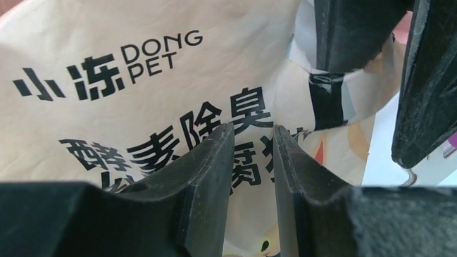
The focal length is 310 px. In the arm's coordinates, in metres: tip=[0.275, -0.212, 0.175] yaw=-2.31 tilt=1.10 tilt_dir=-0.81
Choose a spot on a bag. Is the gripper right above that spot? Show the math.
Bag: at (136, 56)
Going straight down, the gripper lands at: (254, 128)
Error right in the image ≈ -0.048 m
Error up in the image ≈ 0.023 m
Image right, in the arm's axes = (cos(yaw), sin(yaw)) = (cos(-2.31), sin(-2.31)) = (-0.674, -0.739)
Image up, in the arm's axes = (-sin(yaw), cos(yaw)) = (0.739, -0.674)
Move = error right × image right + error up × image up = -0.048 × (-0.674, -0.739) + 0.023 × (0.739, -0.674) = (0.049, 0.020) m
Goal = tip + move = (0.275, -0.212) + (0.049, 0.020) = (0.324, -0.192) m
Length of the move = √(0.049² + 0.020²) = 0.053 m
Lined up (within 0.02 m)? 0.053 ≥ 0.02, so no
